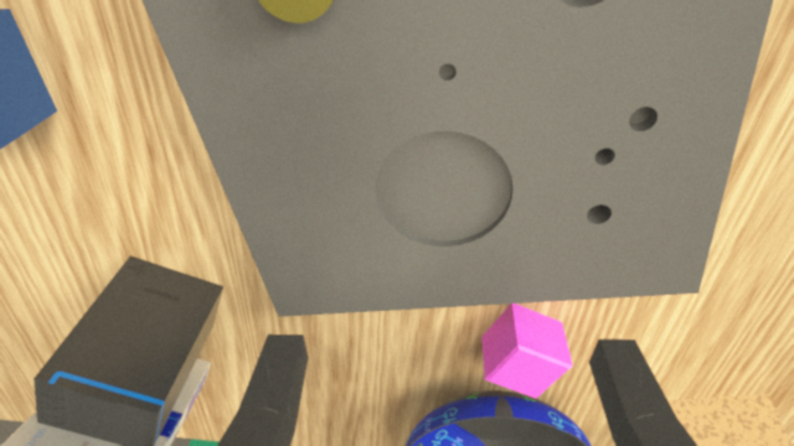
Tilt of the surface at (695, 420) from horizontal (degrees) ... 78°
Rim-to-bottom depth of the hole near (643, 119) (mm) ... 6mm
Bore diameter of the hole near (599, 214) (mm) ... 9mm
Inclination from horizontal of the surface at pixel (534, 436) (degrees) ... 32°
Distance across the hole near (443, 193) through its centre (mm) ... 51mm
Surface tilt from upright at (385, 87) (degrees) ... 90°
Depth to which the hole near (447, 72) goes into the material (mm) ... 4mm
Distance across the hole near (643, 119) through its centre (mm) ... 9mm
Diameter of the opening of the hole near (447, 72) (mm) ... 6mm
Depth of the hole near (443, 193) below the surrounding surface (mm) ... 4mm
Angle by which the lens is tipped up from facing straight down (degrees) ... 37°
